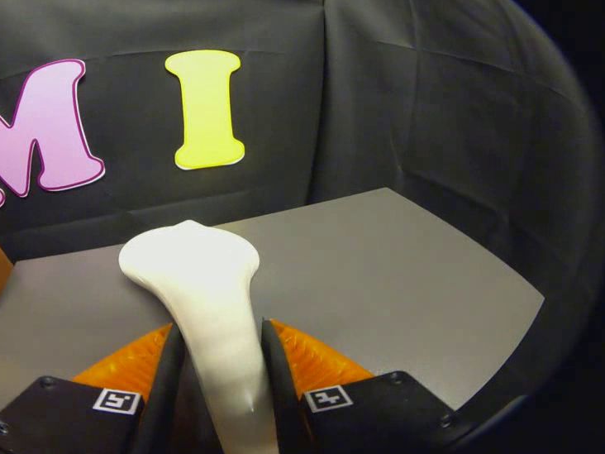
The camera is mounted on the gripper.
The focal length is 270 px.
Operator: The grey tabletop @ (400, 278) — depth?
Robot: 22.5 centimetres
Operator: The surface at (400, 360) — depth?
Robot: 15.6 centimetres
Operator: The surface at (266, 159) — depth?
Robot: 69.7 centimetres
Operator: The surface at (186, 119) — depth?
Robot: 50.6 centimetres
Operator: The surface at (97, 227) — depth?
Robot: 49.8 centimetres
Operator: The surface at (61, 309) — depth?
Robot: 14.1 centimetres
